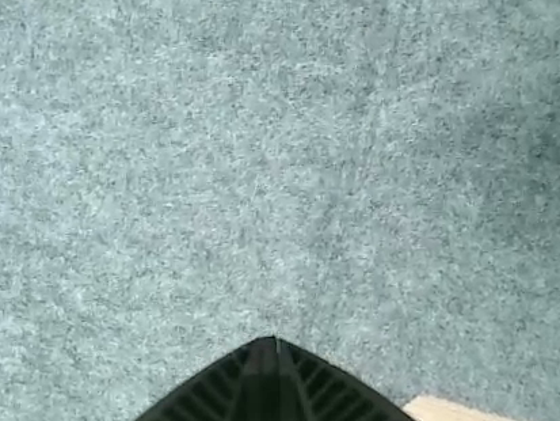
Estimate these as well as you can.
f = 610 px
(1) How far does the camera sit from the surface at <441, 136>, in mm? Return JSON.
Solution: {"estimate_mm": 230}
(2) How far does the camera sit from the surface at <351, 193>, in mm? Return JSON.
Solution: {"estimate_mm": 241}
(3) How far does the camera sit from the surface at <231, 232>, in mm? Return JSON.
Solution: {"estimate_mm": 255}
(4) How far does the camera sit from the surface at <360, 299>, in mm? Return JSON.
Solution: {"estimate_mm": 243}
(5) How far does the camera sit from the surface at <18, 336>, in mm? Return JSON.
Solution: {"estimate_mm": 286}
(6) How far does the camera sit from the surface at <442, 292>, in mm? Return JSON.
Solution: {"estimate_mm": 233}
